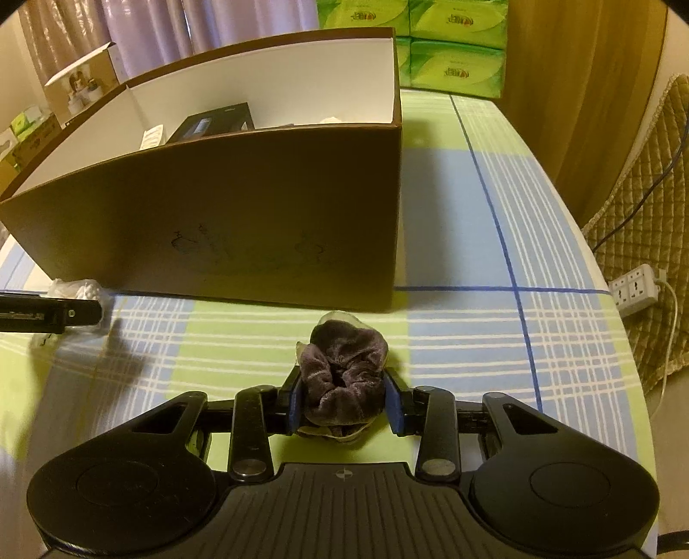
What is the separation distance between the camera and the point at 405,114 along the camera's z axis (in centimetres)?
34.2

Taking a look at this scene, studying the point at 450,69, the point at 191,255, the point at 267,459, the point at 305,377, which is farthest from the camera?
the point at 450,69

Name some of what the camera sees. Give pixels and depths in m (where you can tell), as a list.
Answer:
- power strip [637, 288]
- dark purple velvet scrunchie [345, 379]: 0.125 m
- brown box [241, 207]: 0.131 m
- swab bag [82, 290]: 0.196 m

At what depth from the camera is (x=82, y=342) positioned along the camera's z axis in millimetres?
198

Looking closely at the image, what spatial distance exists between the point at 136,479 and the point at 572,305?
0.24m

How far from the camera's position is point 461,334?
0.18 m

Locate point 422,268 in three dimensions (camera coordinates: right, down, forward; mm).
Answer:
(52, -19, 208)

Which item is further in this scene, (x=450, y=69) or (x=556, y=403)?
(x=450, y=69)

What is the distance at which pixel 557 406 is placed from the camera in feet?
0.48

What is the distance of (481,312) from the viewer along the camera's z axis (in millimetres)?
186

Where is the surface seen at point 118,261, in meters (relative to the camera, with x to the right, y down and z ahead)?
(-0.154, -0.025, 0.180)

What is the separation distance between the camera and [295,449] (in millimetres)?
150

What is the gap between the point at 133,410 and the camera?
0.542 feet

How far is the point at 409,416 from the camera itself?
92 mm

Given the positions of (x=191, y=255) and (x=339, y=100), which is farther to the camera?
(x=339, y=100)

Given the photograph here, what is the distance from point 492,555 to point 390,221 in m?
0.12

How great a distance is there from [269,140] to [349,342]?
0.275 ft

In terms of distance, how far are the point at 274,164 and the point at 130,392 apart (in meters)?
0.17
